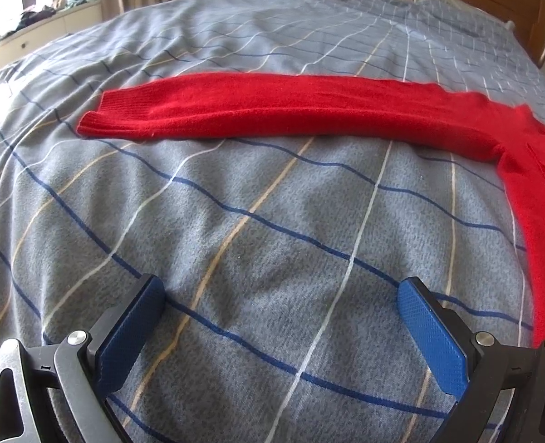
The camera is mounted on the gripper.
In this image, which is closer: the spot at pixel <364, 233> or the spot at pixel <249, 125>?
The spot at pixel <364, 233> is nearer the lens.
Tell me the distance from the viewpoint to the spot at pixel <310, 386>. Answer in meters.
It's 0.085 m away.
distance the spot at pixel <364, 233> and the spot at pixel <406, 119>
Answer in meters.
About 0.098 m.
